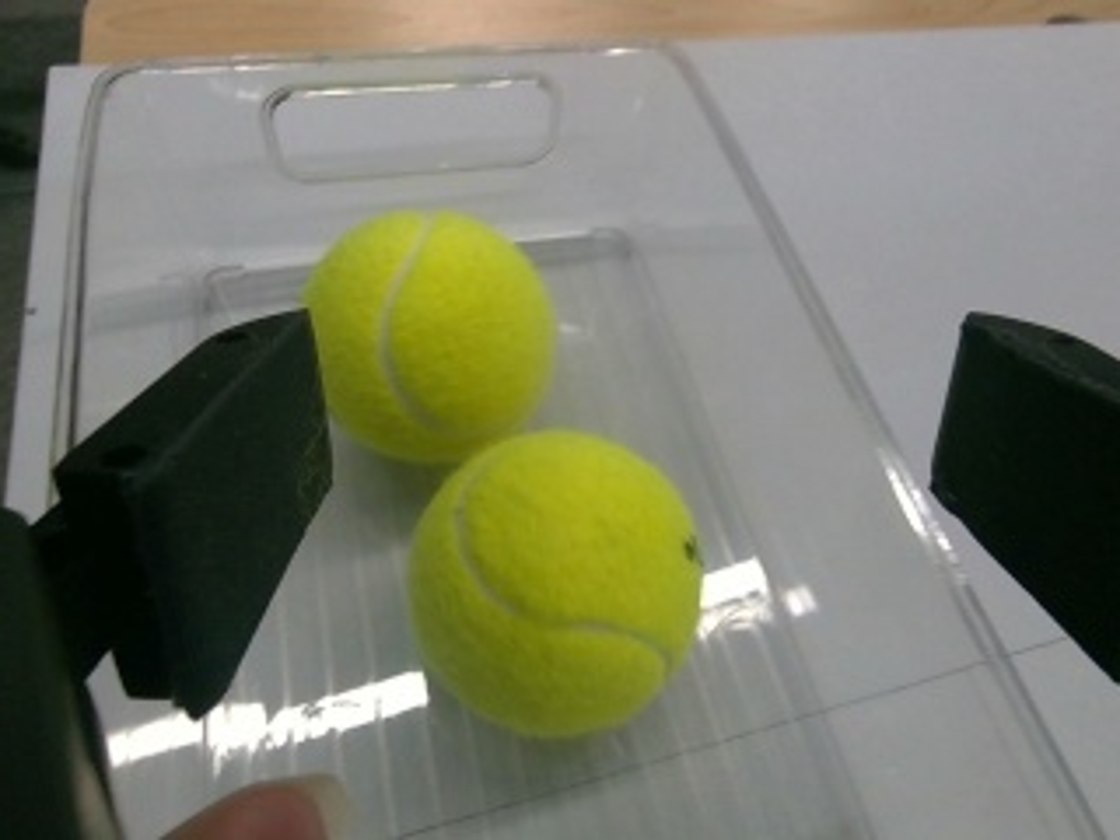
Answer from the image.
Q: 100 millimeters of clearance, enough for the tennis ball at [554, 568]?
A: yes
